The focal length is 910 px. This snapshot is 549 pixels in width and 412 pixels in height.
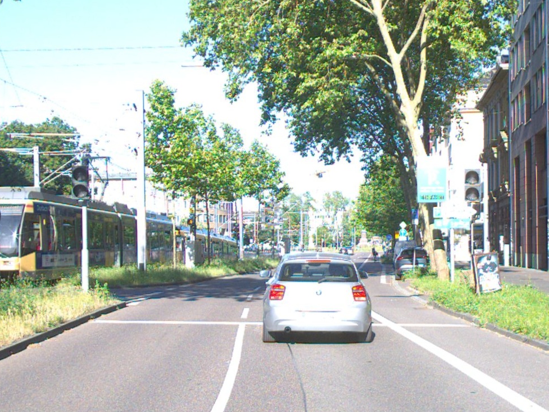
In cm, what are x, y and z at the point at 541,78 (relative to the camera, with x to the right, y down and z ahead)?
(1494, -683, 5009)

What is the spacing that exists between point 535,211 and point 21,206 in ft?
100

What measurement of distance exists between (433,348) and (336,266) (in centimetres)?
192

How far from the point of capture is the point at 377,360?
41.1 ft

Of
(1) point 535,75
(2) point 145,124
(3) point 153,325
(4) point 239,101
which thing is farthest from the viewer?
(1) point 535,75

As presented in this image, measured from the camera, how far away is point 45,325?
51.0ft

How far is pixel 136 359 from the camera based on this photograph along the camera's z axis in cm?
1249

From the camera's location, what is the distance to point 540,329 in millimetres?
14532

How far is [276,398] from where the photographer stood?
30.4 feet

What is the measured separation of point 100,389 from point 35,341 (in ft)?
15.3

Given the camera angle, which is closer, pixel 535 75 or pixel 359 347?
pixel 359 347

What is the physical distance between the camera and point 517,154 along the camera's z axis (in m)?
58.3

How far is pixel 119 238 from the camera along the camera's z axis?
44.1 m

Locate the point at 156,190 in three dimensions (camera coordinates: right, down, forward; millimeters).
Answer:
(-5524, -689, 43400)

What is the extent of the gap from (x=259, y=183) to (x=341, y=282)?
55.4 metres

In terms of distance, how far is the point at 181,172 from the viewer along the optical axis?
4251 cm

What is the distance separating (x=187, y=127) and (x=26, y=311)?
27.4m

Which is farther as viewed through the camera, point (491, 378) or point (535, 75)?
point (535, 75)

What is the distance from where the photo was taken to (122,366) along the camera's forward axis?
1187 centimetres

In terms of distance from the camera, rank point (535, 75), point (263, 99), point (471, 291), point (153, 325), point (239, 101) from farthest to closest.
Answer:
point (535, 75) > point (263, 99) > point (239, 101) > point (471, 291) > point (153, 325)

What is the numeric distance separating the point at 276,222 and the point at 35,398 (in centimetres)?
6705

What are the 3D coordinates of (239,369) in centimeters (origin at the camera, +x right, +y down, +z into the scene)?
(-46, 199, 1164)

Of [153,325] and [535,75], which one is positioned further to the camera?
[535,75]
